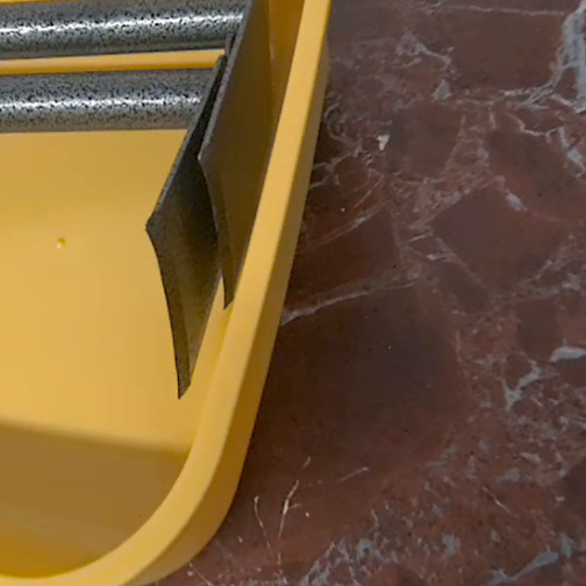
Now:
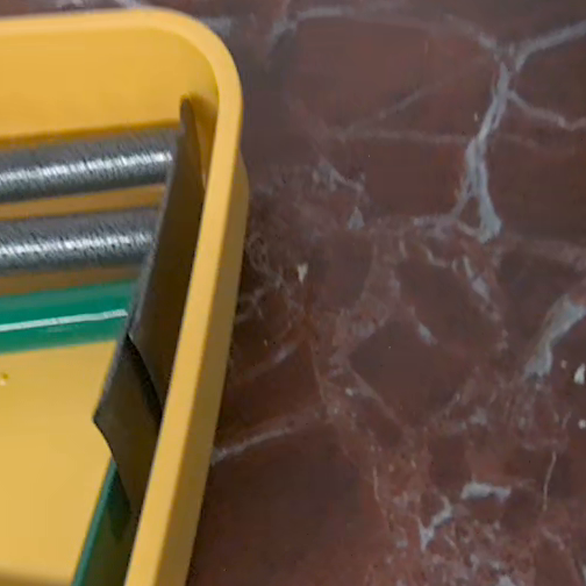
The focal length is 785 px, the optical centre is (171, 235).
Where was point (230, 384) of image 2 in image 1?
[303, 248]
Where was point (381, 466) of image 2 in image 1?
[464, 329]
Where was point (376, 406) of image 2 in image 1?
[459, 271]
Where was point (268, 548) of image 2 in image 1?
[340, 406]
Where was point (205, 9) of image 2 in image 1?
out of view
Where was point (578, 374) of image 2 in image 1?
out of view
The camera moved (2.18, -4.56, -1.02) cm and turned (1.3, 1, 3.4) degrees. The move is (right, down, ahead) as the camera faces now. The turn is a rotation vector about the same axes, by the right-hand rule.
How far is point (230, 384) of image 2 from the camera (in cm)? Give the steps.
In image 1: (303, 248)
Lens distortion: small, but non-square pixels can throw off triangulation
Estimated depth ≈ 30.4 cm
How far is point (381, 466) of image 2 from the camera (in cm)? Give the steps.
In image 1: (464, 329)
Lens distortion: small, but non-square pixels can throw off triangulation
Estimated depth ≈ 27.2 cm
